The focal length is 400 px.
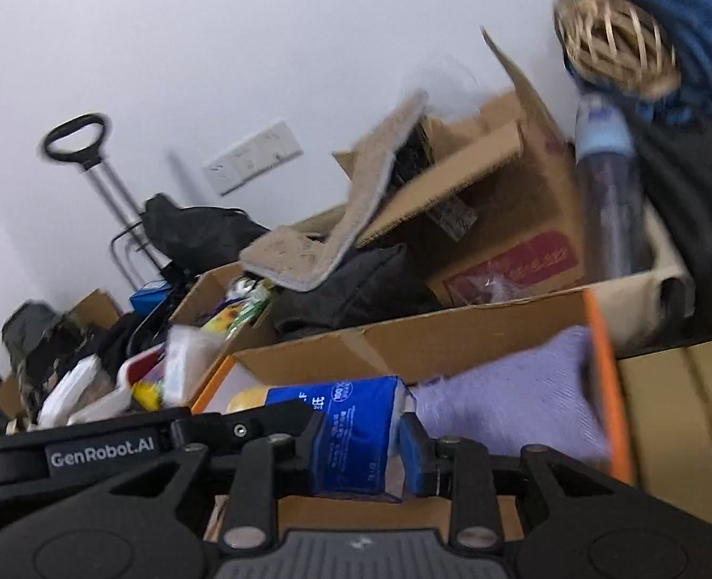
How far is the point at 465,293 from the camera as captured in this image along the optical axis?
16.73 inches

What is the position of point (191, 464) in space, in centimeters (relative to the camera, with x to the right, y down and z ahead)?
(-3.8, 3.9, 7.8)

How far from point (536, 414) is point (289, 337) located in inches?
11.08

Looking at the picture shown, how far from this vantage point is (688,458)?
15.4 centimetres

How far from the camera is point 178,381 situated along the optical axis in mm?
359

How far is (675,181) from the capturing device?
0.237m

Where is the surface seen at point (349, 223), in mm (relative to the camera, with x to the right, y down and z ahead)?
(-8, -73, 430)

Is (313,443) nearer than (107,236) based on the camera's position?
Yes

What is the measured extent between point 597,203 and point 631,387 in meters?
0.196

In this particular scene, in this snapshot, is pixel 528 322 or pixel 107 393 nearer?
pixel 528 322

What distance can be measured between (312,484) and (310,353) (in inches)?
9.69

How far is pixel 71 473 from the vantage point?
8.9 centimetres

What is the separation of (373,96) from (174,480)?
2.567 ft

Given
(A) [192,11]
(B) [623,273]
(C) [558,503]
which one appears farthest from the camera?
(A) [192,11]

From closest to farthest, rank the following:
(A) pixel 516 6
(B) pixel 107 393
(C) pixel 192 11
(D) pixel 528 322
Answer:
(D) pixel 528 322 < (B) pixel 107 393 < (A) pixel 516 6 < (C) pixel 192 11

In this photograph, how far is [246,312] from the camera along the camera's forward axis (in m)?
0.495

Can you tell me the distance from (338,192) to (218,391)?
610 millimetres

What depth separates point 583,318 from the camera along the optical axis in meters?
0.226

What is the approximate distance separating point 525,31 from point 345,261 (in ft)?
1.888

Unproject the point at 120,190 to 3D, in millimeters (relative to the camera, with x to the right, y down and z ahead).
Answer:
(-500, -222, 722)

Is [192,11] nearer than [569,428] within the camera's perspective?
No

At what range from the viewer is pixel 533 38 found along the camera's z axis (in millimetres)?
566

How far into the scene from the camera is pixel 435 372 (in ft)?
0.983
